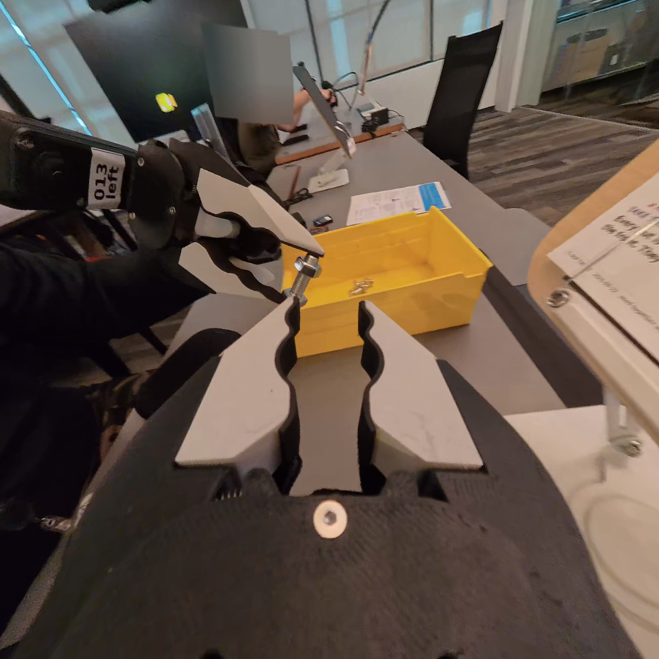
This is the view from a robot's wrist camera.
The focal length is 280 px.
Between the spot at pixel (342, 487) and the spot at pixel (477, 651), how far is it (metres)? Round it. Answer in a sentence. As the crow flies, the spot at pixel (477, 651) to the spot at pixel (342, 487) is 0.28 m.
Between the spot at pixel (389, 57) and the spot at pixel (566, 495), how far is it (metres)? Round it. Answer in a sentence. As the crow flies, the spot at pixel (566, 495) to the spot at pixel (389, 57) is 5.37 m.
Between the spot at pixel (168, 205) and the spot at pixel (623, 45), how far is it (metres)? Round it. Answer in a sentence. As the crow flies, the spot at pixel (623, 45) to the spot at pixel (168, 205) is 5.70 m.
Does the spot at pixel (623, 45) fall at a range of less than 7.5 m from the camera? Yes.
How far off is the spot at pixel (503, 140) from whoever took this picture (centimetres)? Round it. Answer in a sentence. The distance between the lens and the spot at pixel (503, 140) is 309 cm.
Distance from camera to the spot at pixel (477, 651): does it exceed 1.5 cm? Yes.
